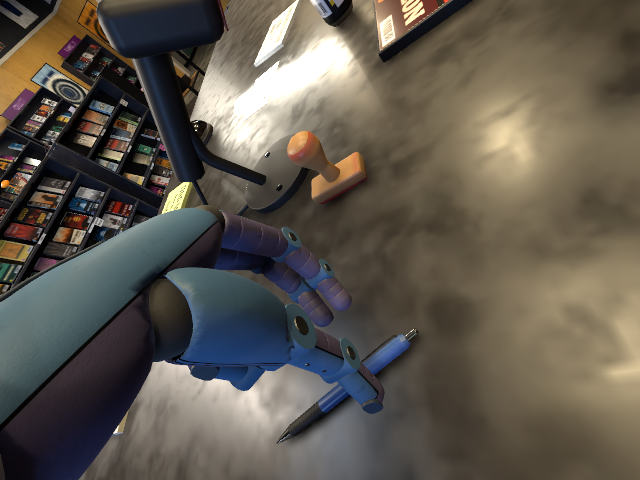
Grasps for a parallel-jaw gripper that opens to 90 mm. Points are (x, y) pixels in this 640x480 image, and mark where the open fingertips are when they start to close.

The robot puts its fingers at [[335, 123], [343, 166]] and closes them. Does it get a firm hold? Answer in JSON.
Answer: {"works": false, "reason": "slips"}

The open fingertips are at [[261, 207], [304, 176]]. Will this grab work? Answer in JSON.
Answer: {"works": false, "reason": "finger_hits_object"}

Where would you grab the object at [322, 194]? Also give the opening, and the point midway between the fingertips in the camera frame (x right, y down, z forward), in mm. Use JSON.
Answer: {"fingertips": [[293, 177], [342, 139]], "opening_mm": 61, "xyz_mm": [-3, -77, 288]}

